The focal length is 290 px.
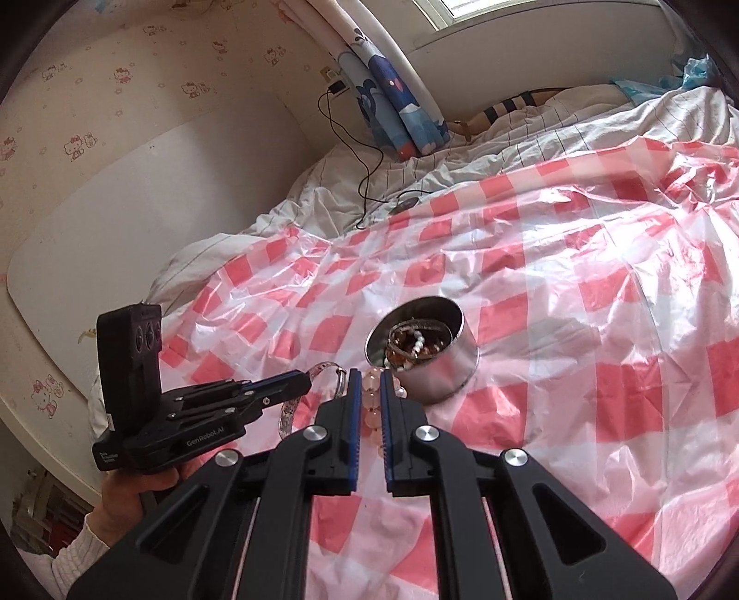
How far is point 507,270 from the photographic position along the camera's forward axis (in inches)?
12.14

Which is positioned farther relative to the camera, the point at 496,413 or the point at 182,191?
the point at 182,191

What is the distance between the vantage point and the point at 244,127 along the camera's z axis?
89.2 centimetres

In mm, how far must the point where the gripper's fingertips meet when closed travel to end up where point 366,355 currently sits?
134

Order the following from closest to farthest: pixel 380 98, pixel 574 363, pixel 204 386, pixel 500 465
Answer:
pixel 500 465
pixel 574 363
pixel 204 386
pixel 380 98

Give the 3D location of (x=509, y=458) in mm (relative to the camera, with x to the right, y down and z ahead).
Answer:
(39, 42, 66)

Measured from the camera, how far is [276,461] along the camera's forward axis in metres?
0.067

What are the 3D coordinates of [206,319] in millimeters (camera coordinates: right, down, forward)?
(-289, 17, 439)

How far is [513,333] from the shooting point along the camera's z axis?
23.6 cm

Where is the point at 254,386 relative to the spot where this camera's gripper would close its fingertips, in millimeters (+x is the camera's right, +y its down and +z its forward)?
(-90, 21, 69)

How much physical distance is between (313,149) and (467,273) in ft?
3.722

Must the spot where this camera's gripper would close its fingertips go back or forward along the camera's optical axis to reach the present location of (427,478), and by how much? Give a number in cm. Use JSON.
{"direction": "back", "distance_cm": 6.3}

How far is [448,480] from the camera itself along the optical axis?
61mm

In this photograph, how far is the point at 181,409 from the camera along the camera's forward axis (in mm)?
164

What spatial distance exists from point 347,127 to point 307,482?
1.173 meters

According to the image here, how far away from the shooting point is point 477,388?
0.720 feet

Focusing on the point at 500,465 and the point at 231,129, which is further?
the point at 231,129

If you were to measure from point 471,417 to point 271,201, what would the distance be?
40.73 inches

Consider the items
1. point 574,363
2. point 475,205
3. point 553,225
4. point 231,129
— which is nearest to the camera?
point 574,363

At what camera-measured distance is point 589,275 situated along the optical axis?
221 millimetres

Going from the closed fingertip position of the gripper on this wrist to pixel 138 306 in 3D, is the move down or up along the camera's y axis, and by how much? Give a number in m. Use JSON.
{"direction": "up", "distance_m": 0.039}

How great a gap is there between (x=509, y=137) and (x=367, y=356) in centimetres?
71.4

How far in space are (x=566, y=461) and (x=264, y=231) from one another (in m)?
0.730

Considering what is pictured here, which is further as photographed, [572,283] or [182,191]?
[182,191]

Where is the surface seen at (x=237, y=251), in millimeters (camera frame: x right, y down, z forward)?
(-284, -125, 550)

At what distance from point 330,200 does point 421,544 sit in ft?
2.738

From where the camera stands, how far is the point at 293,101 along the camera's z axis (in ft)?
3.322
